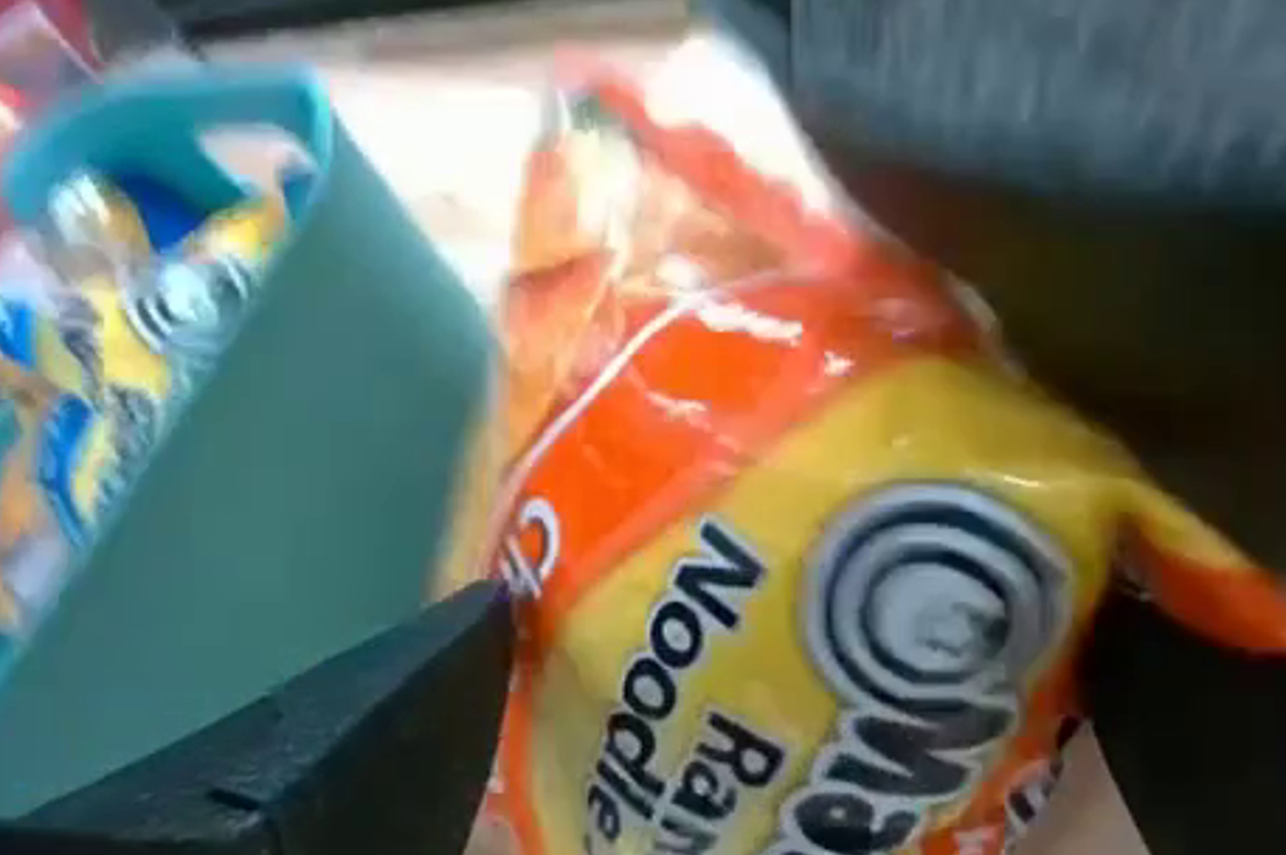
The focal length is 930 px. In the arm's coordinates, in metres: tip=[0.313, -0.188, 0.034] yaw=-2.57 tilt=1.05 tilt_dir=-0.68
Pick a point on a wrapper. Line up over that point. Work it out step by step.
Wrapper: pixel (676, 420)
Where the gripper would land: (824, 637)
Gap right in the image ≈ -0.002 m
Gap up in the image ≈ 0.011 m
Image right, in the arm's axes = (cos(yaw), sin(yaw)) = (cos(-2.57), sin(-2.57)) = (-0.841, -0.541)
Image up, in the arm's axes = (-sin(yaw), cos(yaw)) = (0.541, -0.841)
Move = gap right × image right + gap up × image up = -0.002 × (-0.841, -0.541) + 0.011 × (0.541, -0.841) = (0.008, -0.008) m
New position = tip + move = (0.313, -0.188) + (0.008, -0.008) = (0.321, -0.196) m
Length of the move = √(0.008² + (-0.008)²) = 0.011 m
Lined up to begin with (within 0.02 m)? 0.011 < 0.02, so yes
